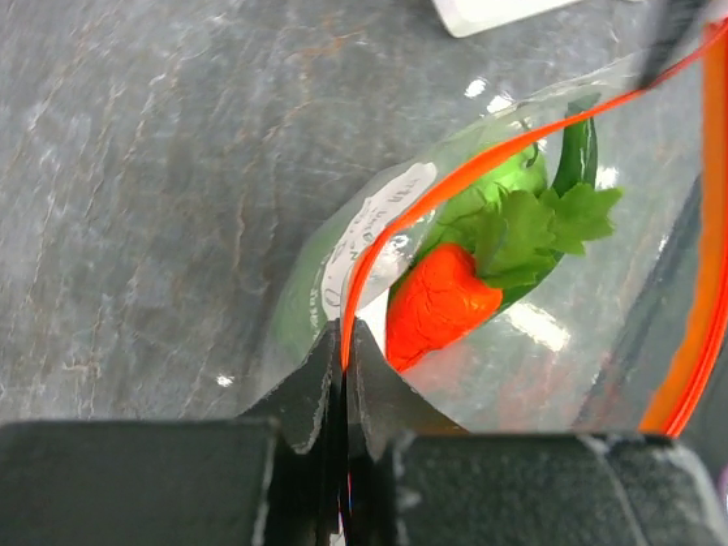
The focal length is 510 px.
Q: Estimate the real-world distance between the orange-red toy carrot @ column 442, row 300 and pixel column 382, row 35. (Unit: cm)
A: 23.5 cm
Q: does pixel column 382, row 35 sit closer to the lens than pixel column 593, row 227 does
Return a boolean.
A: false
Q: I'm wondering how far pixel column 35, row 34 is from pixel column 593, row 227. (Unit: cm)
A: 35.4 cm
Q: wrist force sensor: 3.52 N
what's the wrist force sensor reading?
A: 3.52 N
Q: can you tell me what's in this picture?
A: a dark gripper is at the orange-trimmed edge of a clear plastic bag on a grey, marbled surface, with an orange-red carrot-like toy and some green toy veggies inside the bag.
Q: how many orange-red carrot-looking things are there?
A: there's just one.
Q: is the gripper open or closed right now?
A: it looks closed, with its fingertips together on the edge of the bag.
